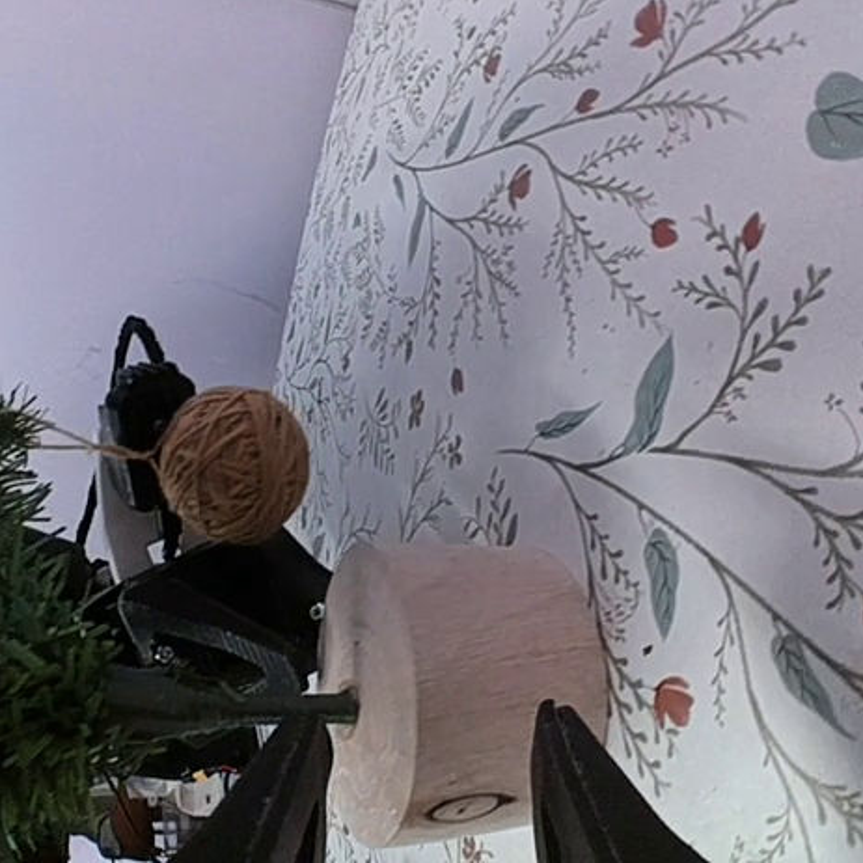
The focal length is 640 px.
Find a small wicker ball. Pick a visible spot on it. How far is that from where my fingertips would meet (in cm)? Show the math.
Where the fingertips would meet: at (427, 737), depth ≈ 9.3 cm
Small wicker ball: at (232, 466), depth ≈ 20.3 cm
Forward = object depth − fingertip depth = 20.3 − 9.3 = 11.0 cm
Right of the fingertips ≈ -6.3 cm
Down from the fingertips ≈ -3.4 cm
Straight-line distance = √(forward² + right² + down²) = √(11.0² + (-6.3)² + (-3.4)²) = 13.1 cm
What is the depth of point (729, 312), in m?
0.12
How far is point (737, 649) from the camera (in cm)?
10.3
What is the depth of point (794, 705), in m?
0.09
